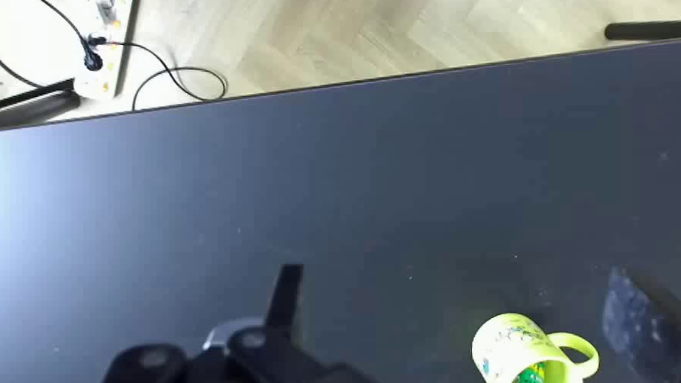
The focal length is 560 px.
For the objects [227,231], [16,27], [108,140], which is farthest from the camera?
[16,27]

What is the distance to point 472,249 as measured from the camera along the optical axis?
608mm

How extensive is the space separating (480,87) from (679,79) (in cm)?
21.8

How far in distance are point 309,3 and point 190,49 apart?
0.282 metres

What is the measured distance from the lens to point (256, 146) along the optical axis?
1.804ft

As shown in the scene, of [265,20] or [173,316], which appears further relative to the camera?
[265,20]

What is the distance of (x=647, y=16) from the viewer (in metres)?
1.367

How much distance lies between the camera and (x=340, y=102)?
54.9cm

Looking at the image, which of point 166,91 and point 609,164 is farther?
point 166,91

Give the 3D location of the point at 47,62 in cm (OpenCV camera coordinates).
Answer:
(-62.7, -27.6, 123.7)

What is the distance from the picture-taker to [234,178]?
1.822 ft

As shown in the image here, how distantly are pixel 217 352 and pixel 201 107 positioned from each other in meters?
0.444

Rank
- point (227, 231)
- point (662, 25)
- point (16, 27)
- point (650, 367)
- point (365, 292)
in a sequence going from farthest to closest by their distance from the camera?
point (662, 25) > point (16, 27) > point (365, 292) > point (227, 231) > point (650, 367)

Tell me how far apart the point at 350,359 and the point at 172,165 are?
0.948 feet

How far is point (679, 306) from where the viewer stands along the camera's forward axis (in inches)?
5.08

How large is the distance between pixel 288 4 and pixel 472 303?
0.872 meters

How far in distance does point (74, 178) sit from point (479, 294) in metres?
0.437

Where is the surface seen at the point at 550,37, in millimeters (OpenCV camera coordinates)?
(501, -367, 1351)

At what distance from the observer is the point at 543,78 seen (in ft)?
1.862

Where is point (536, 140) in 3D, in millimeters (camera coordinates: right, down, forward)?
(204, -53, 583)

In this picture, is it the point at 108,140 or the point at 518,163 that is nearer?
the point at 108,140

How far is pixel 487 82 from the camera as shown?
562mm

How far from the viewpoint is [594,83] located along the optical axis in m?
0.576
